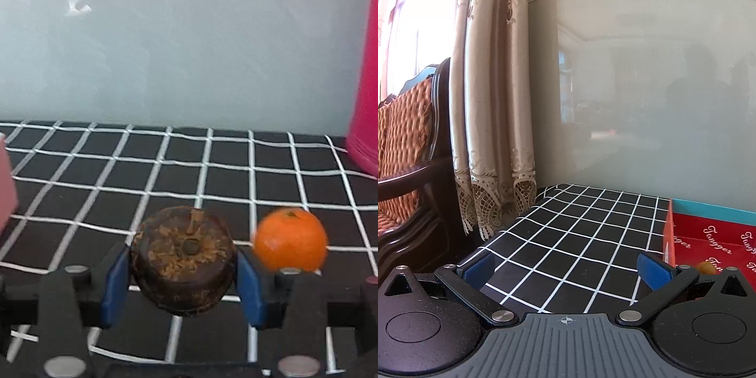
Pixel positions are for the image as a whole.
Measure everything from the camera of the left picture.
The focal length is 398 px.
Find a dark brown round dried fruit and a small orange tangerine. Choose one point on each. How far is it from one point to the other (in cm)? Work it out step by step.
Dark brown round dried fruit: at (183, 259), depth ≈ 11.6 cm
Small orange tangerine: at (291, 238), depth ≈ 20.0 cm
Difference across the image ≈ 5.7 cm
Depth difference = 20.0 - 11.6 = 8.4 cm
Distance = √(difference across the image² + depth difference²) = √(5.7² + 8.4²) = 10.2 cm
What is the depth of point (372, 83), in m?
0.306
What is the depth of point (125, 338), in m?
0.179
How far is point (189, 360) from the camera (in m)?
0.173
